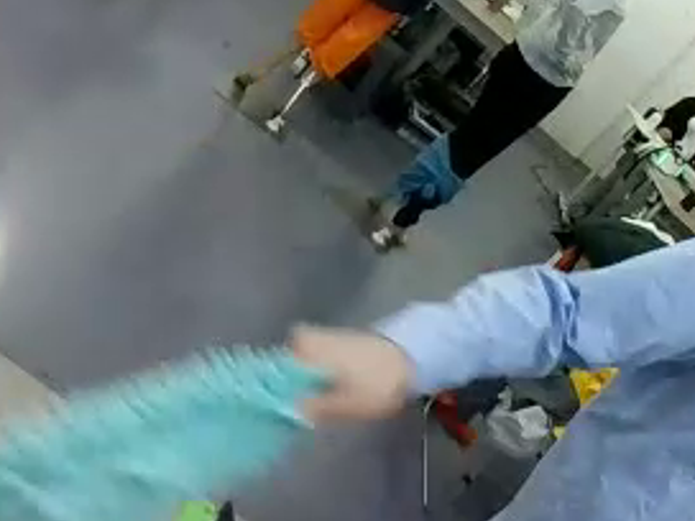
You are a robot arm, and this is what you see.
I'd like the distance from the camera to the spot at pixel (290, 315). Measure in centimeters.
~280.8 centimeters
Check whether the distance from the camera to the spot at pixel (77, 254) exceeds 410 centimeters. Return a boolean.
false
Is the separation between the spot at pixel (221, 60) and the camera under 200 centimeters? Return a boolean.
false
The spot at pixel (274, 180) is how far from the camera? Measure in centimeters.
~336.1 centimeters
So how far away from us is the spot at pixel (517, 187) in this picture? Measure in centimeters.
~508.0 centimeters
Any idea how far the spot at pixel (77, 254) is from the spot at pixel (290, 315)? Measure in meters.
~0.714 meters
